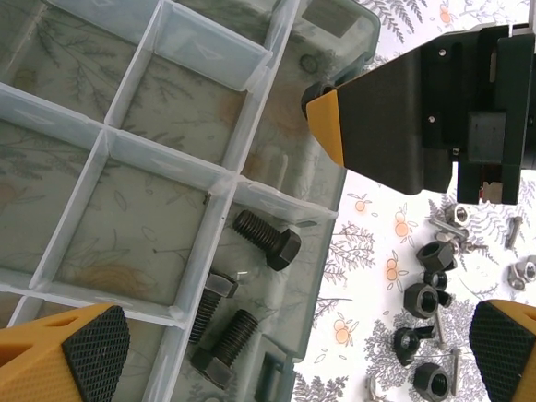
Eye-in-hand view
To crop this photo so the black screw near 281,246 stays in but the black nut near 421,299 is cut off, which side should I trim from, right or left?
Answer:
right
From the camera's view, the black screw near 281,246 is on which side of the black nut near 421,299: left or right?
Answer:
left
